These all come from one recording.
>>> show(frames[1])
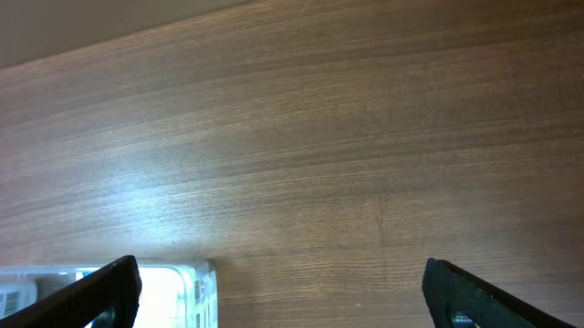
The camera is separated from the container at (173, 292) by 316 mm.
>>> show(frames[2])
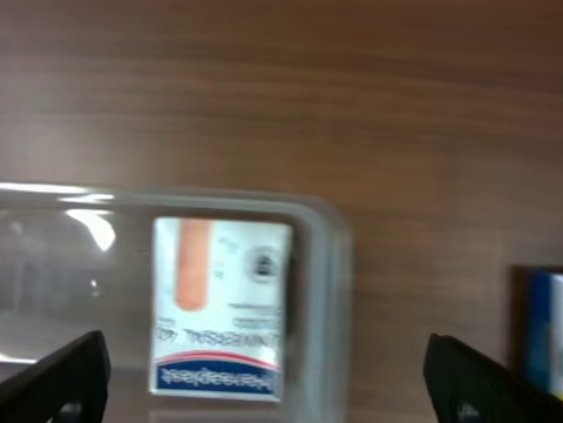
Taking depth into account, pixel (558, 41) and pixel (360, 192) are 178 mm apart.
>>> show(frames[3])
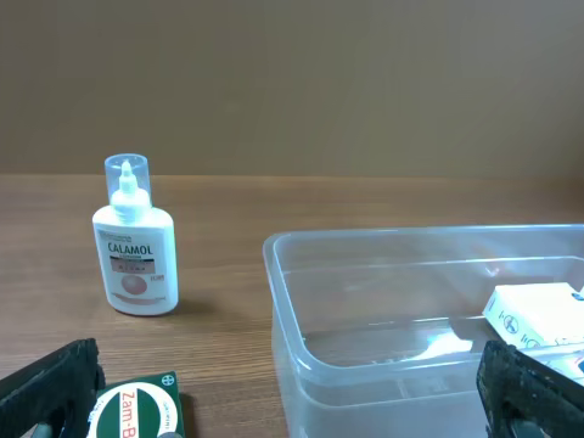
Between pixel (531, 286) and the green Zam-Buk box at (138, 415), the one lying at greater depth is pixel (531, 286).
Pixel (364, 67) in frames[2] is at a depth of 271 mm.
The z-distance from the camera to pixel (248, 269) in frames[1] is 351 mm.
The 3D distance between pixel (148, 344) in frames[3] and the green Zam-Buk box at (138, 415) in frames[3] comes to 87 mm.
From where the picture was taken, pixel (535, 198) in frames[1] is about 312 mm away.
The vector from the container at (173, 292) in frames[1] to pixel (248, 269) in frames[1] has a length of 84 mm.
